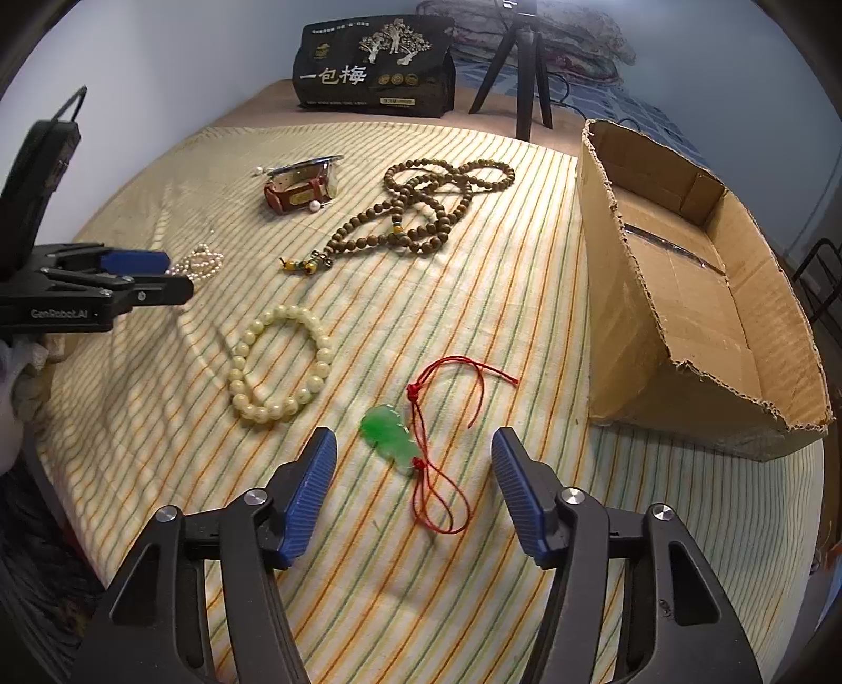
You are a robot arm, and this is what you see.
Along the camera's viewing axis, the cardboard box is 6.5 inches out.
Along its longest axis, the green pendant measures 1.1 inches.
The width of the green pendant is 0.6 inches.
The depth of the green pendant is 5.1 inches.
